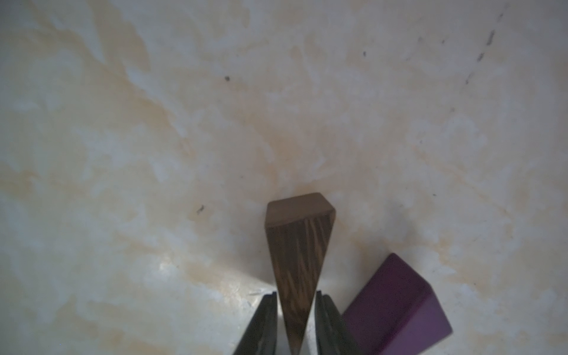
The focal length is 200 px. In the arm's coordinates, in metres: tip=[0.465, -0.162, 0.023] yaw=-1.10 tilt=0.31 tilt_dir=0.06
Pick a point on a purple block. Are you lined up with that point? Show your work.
Purple block: pixel (395, 319)
Spot straight below the gripper: (291, 300)
Error right in the picture ≈ 0.043 m
Error up in the picture ≈ -0.001 m
Picture right, in the arm's axes = (cos(yaw), sin(yaw)) = (cos(-1.10), sin(-1.10)) = (0.454, -0.891)
Picture up, in the arm's axes = (-sin(yaw), cos(yaw)) = (0.891, 0.454)
Move = error right · picture right + error up · picture up = 0.043 · (0.454, -0.891) + (-0.001) · (0.891, 0.454) = (0.019, -0.039) m
Target = tip + move = (0.465, -0.162) + (0.019, -0.039) = (0.484, -0.201) m
Distance to move = √(0.019² + (-0.039)²) = 0.043 m
Lined up (within 0.02 m)? 0.043 ≥ 0.02, so no
